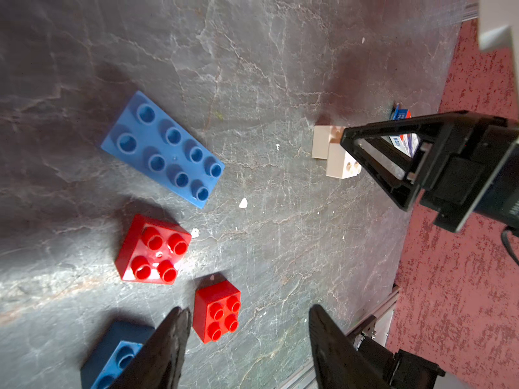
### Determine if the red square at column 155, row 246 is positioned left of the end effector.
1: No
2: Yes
2: Yes

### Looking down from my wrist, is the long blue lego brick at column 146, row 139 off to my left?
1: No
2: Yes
2: Yes

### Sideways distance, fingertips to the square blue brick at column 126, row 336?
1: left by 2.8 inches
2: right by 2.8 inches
1: left by 2.8 inches

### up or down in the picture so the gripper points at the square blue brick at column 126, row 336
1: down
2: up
1: down

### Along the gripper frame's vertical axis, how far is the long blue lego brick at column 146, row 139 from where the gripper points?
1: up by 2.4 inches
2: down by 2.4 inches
1: up by 2.4 inches

